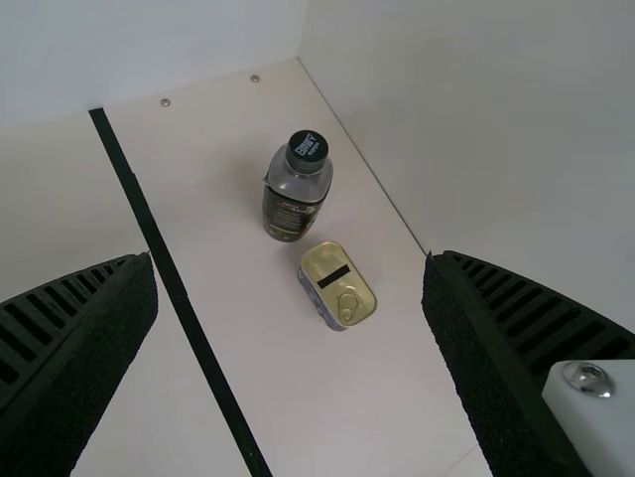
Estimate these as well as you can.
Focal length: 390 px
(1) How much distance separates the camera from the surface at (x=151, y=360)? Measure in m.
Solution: 0.418
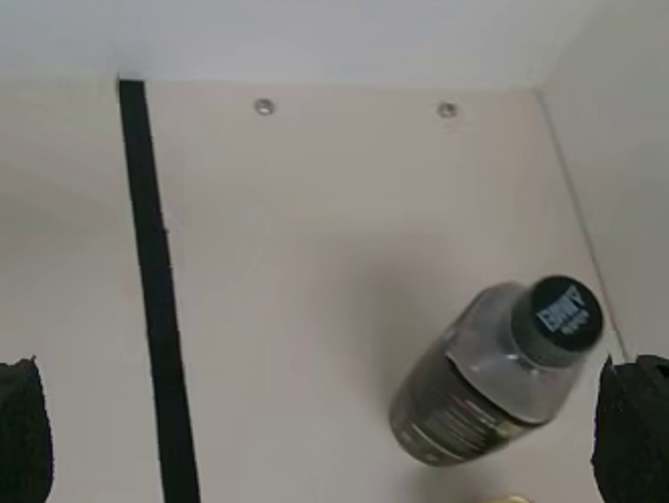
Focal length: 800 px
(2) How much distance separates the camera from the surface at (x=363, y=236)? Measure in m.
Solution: 0.540
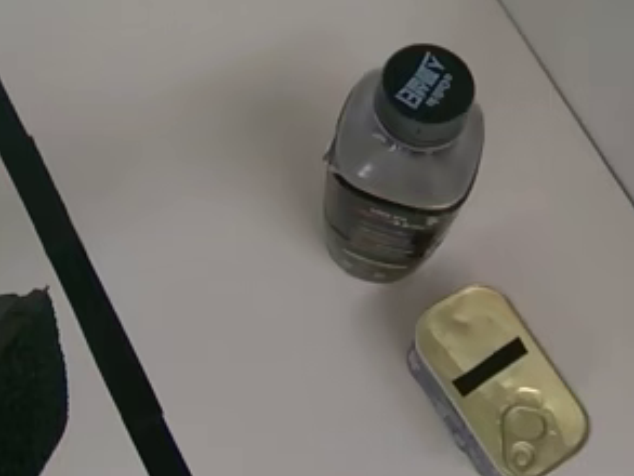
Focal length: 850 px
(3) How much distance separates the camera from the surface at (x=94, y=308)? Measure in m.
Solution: 0.470
